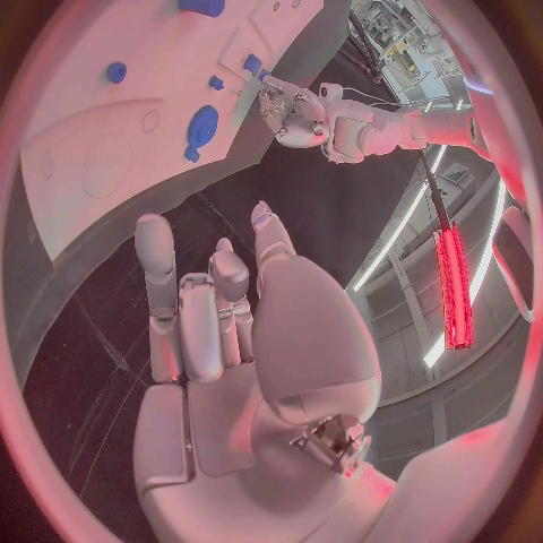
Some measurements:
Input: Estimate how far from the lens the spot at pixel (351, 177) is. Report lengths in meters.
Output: 0.944 meters
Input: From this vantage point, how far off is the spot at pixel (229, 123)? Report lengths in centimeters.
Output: 26.1 centimeters
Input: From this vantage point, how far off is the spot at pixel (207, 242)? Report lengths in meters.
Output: 0.776 meters
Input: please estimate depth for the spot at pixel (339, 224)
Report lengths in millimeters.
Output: 1078 millimeters
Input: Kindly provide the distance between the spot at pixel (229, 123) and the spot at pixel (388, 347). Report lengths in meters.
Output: 3.251 meters
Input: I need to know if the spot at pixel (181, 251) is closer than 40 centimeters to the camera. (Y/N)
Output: N
